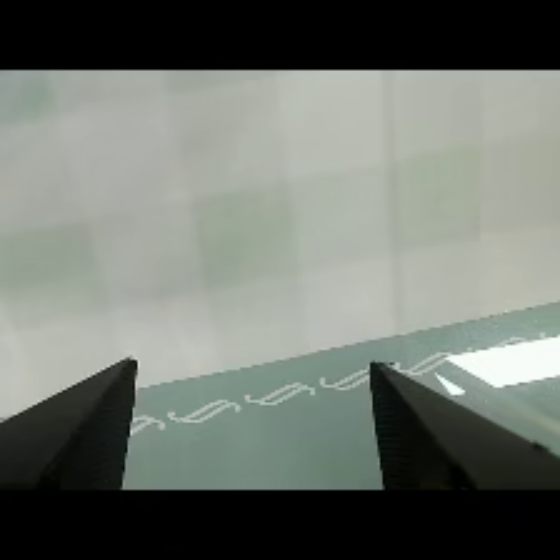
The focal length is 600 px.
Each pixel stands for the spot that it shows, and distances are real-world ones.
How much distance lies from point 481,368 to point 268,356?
0.103 meters

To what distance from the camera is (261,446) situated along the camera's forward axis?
0.934 feet

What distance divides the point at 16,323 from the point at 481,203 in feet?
0.647

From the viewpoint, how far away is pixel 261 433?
28.2 cm

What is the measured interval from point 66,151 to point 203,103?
53 millimetres

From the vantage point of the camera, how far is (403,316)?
26.7 centimetres

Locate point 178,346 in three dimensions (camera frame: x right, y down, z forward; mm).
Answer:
(-35, 24, 257)

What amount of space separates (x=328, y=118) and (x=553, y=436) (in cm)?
20.5

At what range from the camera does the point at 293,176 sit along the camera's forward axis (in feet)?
0.772

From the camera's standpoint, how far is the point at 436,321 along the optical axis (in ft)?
0.885

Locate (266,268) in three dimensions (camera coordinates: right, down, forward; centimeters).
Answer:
(0.2, -0.9, 24.9)

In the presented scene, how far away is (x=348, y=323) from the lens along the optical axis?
0.264m

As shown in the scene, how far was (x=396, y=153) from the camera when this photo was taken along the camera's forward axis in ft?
0.781

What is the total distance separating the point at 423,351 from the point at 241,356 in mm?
84

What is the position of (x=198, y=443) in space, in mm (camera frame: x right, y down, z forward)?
(-29, 72, 279)

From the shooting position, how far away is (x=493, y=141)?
242 millimetres

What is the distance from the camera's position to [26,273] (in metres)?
0.234

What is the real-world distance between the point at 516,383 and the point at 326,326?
104mm
